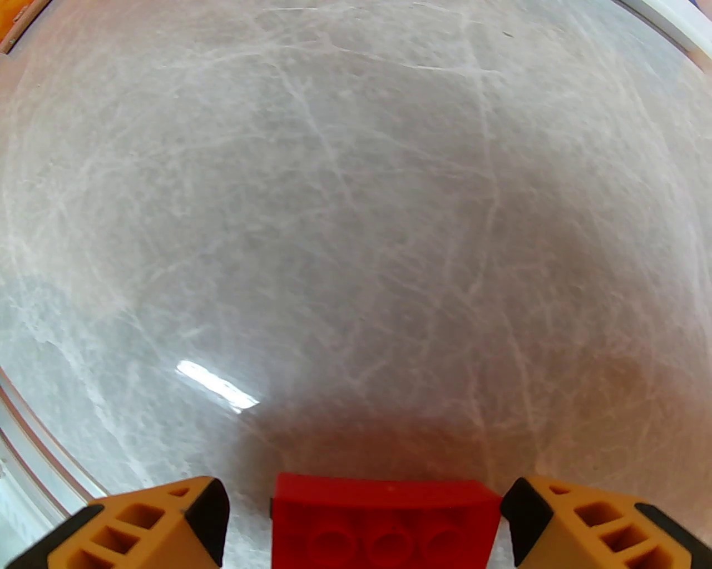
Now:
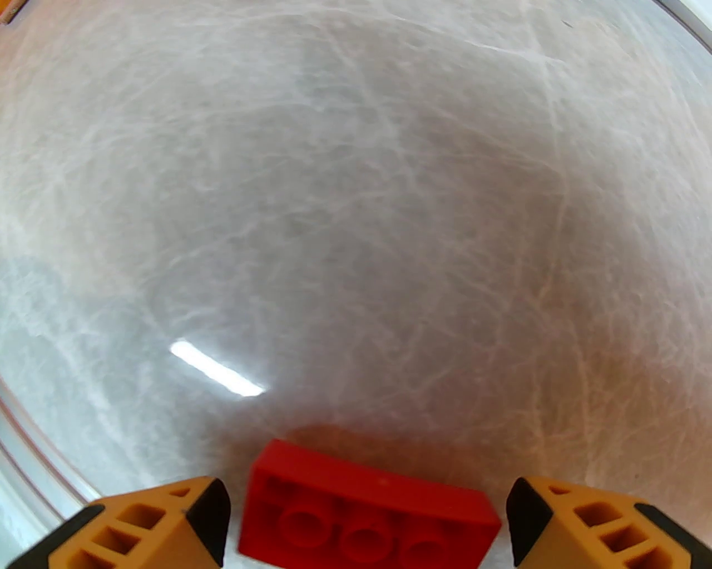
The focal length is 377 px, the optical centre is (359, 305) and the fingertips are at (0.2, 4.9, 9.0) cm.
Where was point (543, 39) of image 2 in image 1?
[480, 52]
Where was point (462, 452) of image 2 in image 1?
[403, 438]
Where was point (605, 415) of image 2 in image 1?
[550, 406]
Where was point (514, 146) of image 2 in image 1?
[445, 157]
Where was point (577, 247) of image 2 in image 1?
[508, 245]
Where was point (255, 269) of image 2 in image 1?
[220, 279]
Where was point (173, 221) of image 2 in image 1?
[155, 241]
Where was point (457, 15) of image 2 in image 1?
[397, 41]
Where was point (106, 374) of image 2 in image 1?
[102, 373]
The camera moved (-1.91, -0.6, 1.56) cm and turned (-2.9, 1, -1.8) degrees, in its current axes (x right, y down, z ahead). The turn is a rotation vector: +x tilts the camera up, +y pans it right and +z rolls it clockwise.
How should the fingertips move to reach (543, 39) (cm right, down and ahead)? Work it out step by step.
In image 1: (480, 52)
Lens distortion: too large to triangulate
Estimated depth ≈ 9.9 cm
Right of the camera ≈ 6.9 cm
Down from the camera ≈ -10.1 cm
From the fingertips = (right, down, depth) − fingertips = (6.9, -10.1, 9.9) − (0.2, 4.9, 9.0) = (6.7, -15.0, 0.9) cm
Between the fingers? no
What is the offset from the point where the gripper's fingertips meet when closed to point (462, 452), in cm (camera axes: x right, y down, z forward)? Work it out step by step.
In image 1: (403, 438)
Lens distortion: too large to triangulate
Estimated depth ≈ 10.0 cm
Right of the camera ≈ 3.0 cm
Down from the camera ≈ 4.3 cm
From the fingertips = (right, down, depth) − fingertips = (3.0, 4.3, 10.0) − (0.2, 4.9, 9.0) = (2.8, -0.6, 1.0) cm
Between the fingers? maybe
